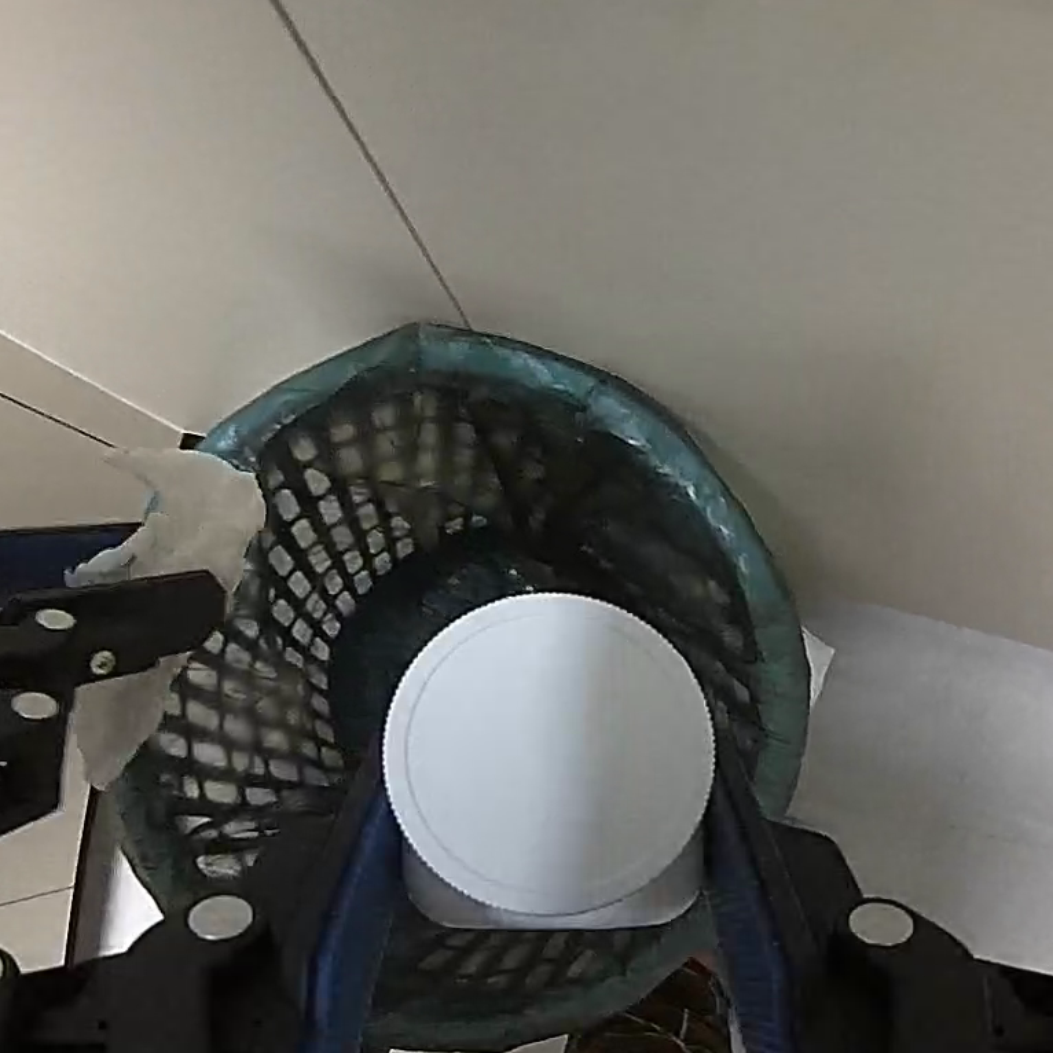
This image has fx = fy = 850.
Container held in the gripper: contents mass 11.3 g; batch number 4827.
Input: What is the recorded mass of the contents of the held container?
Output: 11.3 g
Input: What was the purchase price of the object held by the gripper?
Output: The photo cannot show this.
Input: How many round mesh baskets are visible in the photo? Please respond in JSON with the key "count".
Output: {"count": 1}
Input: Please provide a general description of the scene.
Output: A gripper with dark blue fingers holds a white container with a round, ridged lid above a dark mesh basket with a greenish rim. The basket stands against pale panels, and a piece of crumpled white material hangs over its edge on the left.
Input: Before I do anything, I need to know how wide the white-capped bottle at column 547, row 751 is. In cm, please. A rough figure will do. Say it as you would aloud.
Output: four centimetres
